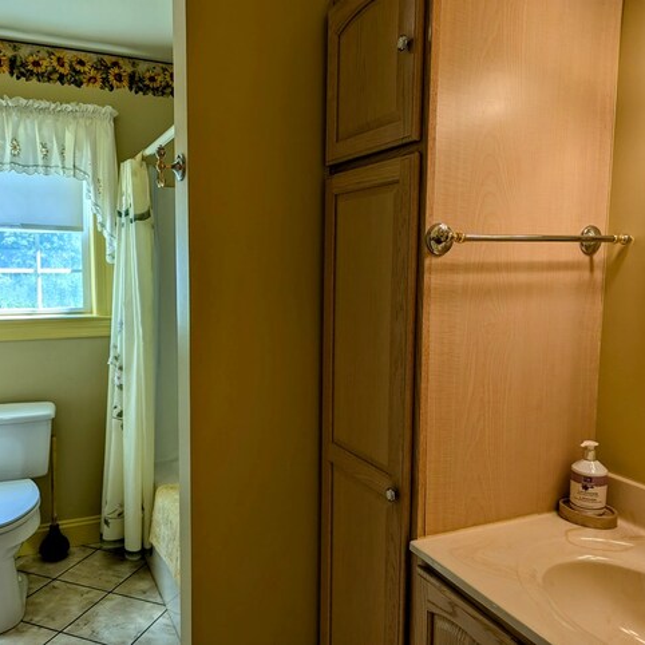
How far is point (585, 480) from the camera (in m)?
1.27
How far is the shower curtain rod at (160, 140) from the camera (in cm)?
233.4
